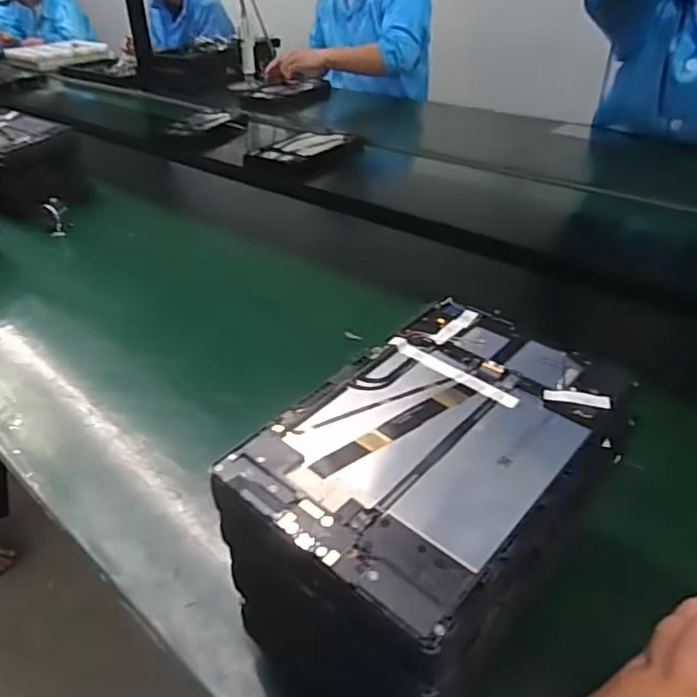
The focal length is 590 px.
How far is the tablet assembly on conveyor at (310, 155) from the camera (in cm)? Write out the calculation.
Opposite edges: (255, 172), (352, 135)
Real size: about 23.6 cm
Size in pixels = sqrt((352 - 255)^2 + (172 - 135)^2) = 104 px
Distance = focal length * real size / size in pixels = 590 * 23.6 / 104 = 133.9 cm
